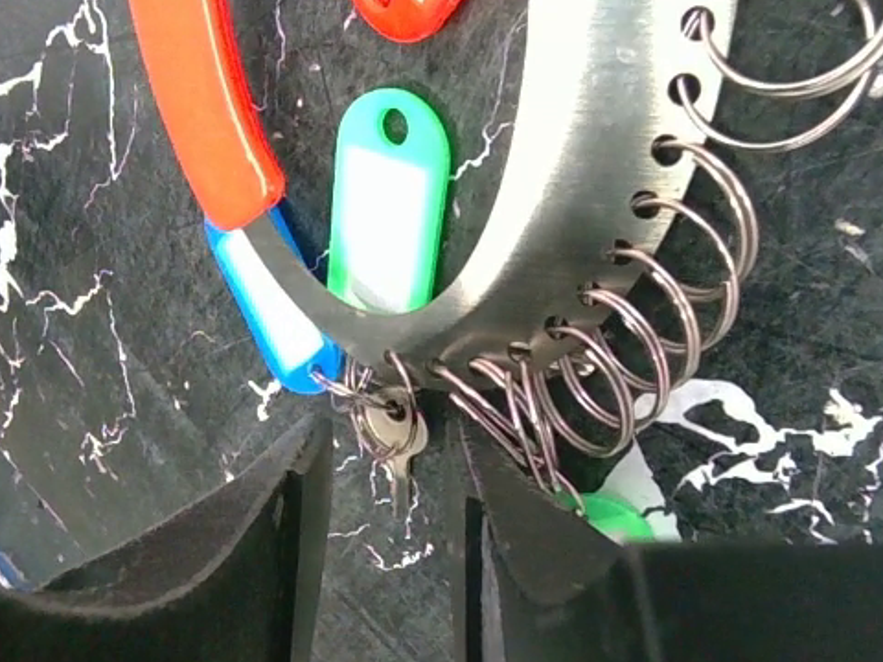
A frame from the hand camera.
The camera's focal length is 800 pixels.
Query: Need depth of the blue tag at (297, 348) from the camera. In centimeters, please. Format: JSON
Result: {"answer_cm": 16.0}
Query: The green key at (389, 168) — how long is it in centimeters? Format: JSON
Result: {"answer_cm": 3.9}
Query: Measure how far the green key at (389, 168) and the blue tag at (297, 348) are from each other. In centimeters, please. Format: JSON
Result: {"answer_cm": 4.5}
